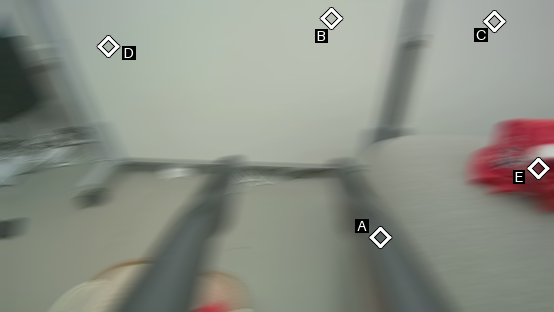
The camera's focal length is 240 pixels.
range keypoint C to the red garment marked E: 50.1 cm.
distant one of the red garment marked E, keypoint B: Keypoint B.
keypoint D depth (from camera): 69.1 cm.
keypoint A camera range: 6.7 cm.
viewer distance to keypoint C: 52.4 cm.
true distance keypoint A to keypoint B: 64.1 cm.
